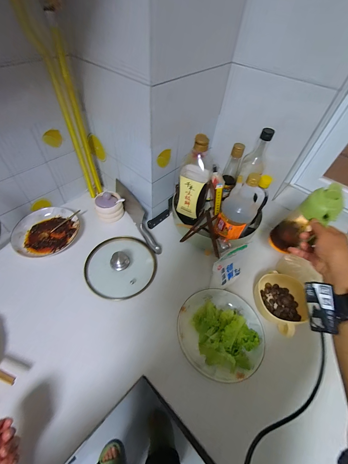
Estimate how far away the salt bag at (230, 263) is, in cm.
54.2
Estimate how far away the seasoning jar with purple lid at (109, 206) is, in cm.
69.3
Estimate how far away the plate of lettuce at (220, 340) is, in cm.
48.4
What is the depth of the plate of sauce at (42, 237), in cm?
65.7
